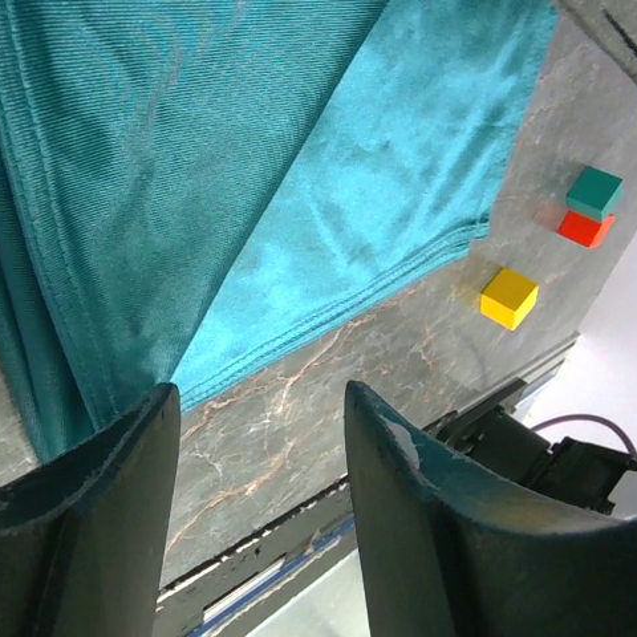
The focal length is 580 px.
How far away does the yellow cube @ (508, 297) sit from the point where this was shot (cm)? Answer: 36.7 centimeters
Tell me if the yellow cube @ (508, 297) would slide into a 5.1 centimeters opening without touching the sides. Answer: yep
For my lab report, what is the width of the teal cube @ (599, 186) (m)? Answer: 0.029 meters
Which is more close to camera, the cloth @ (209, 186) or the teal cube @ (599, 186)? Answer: the cloth
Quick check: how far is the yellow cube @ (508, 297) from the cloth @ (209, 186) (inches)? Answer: 10.9 inches
